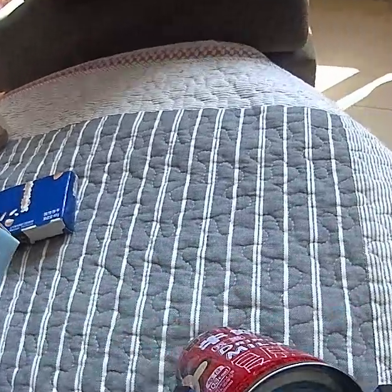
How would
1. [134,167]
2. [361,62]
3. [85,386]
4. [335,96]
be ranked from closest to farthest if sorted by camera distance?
[85,386]
[134,167]
[335,96]
[361,62]

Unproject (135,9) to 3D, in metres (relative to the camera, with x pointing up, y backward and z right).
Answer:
(0.258, -0.485, -0.094)

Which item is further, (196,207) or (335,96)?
(335,96)

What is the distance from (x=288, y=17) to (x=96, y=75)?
0.26m

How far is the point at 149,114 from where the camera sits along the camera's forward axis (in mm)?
408

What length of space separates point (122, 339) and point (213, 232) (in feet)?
0.36

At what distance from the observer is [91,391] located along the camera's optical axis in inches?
9.52

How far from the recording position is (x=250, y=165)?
341mm

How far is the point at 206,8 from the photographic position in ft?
1.54

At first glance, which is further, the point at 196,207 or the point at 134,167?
the point at 134,167

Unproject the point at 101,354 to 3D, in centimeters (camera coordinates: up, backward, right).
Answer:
(-11.0, -25.9, -7.3)

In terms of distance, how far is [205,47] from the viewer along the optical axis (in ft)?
1.61

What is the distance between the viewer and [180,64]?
18.94 inches

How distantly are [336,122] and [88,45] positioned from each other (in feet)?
1.22

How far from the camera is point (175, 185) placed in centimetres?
34.5

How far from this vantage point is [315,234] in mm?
284

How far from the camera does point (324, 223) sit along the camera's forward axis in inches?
11.39

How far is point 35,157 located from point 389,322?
0.39 metres

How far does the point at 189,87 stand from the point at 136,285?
0.792 feet

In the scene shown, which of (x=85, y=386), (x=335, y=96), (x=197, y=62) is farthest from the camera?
(x=335, y=96)

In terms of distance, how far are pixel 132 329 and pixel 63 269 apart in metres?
0.09

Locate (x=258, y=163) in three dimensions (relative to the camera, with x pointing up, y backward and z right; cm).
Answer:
(2.9, -34.0, 5.4)

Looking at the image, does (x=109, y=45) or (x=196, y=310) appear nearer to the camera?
(x=196, y=310)
